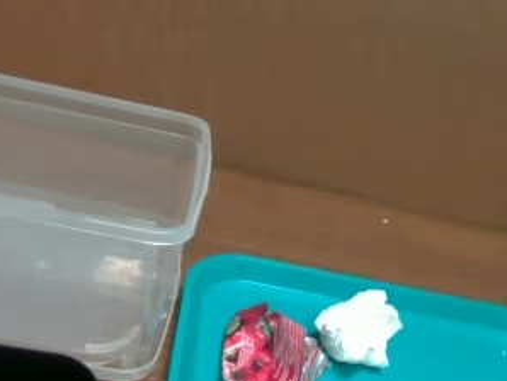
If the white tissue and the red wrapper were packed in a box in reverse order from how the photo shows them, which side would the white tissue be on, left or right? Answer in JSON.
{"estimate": "left"}

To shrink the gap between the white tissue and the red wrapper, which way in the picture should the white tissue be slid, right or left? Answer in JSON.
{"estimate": "left"}

